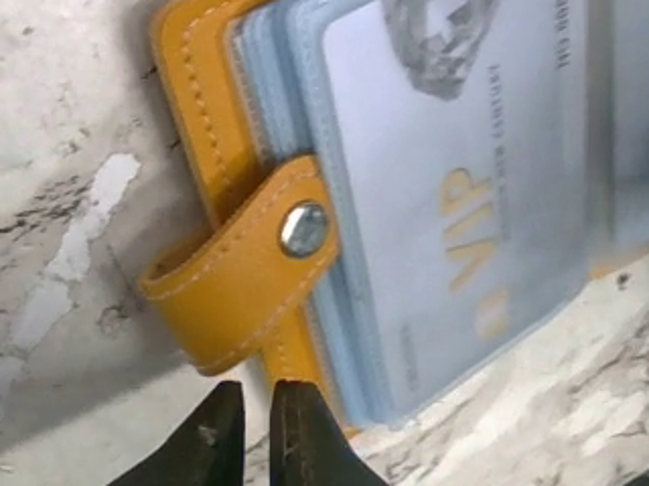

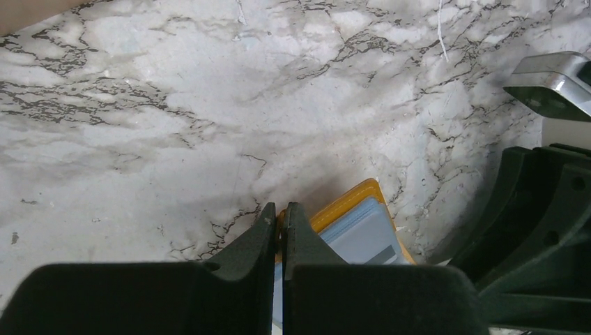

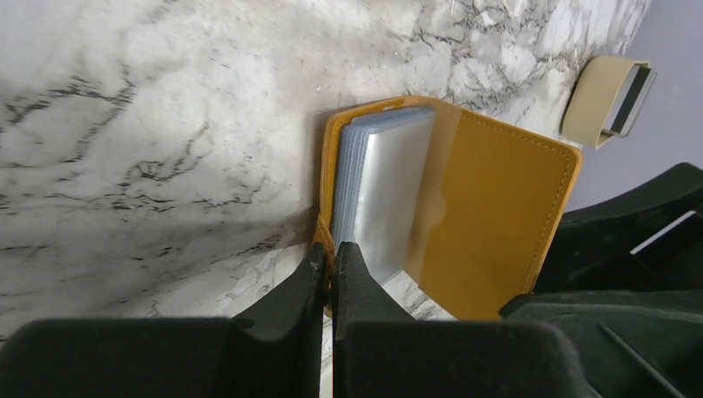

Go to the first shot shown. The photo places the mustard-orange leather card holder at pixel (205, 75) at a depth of 12.5 cm.
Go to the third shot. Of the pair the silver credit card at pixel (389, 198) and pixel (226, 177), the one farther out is the silver credit card at pixel (389, 198).
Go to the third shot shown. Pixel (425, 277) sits 21.0 cm from the camera.
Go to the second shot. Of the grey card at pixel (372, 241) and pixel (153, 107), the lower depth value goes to pixel (153, 107).
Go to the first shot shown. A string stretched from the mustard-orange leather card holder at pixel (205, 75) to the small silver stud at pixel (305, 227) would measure 2.9 cm.
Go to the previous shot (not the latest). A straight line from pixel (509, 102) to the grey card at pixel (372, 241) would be 15.7 cm long.
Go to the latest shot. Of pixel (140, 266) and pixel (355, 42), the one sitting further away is pixel (355, 42).
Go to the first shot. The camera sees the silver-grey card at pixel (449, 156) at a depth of 15.2 cm.
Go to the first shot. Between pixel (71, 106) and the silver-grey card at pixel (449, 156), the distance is 6.3 cm.
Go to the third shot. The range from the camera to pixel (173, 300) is 13.3 cm.
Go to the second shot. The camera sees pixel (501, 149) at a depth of 23.9 cm.
